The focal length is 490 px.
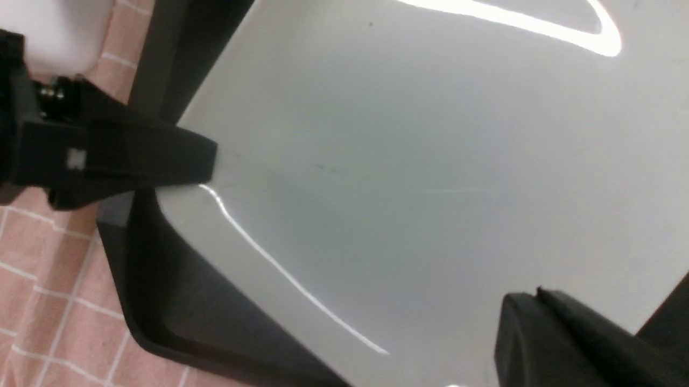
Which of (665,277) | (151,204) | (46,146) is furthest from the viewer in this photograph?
(151,204)

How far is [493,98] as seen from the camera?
262mm

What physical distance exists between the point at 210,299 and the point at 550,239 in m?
0.202

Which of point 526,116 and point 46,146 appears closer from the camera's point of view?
point 46,146

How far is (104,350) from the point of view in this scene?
314mm

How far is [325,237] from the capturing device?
0.276m

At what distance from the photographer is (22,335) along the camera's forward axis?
321 mm

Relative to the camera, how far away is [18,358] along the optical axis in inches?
12.59

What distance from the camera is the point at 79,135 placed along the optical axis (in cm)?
19.7

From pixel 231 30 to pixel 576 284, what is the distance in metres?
0.266

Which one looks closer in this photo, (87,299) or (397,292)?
(397,292)

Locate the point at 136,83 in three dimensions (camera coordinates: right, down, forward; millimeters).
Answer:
(-136, -75, 307)

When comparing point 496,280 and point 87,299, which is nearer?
point 496,280

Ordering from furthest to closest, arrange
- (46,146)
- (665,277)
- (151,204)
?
(151,204), (665,277), (46,146)

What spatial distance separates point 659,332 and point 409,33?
198mm

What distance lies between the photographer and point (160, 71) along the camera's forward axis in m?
0.305

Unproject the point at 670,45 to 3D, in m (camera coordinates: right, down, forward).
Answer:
(0.160, -0.079, 0.247)

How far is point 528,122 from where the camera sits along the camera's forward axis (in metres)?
0.257

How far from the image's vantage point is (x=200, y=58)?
31.9 centimetres

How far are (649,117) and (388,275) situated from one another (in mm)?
154

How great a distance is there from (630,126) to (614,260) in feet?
0.221

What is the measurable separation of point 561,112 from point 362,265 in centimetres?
13.2

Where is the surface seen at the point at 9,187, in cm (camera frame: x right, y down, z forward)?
(-13.0, -0.6, 18.4)
